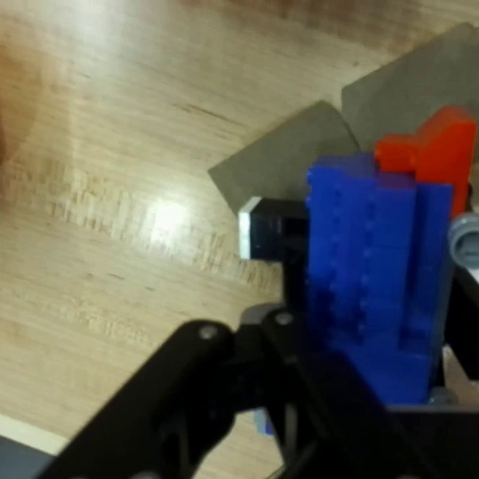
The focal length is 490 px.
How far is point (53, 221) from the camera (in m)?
0.22
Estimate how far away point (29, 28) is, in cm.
18.5
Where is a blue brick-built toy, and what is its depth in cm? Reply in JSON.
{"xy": [378, 271], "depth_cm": 13.1}
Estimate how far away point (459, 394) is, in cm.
21.4
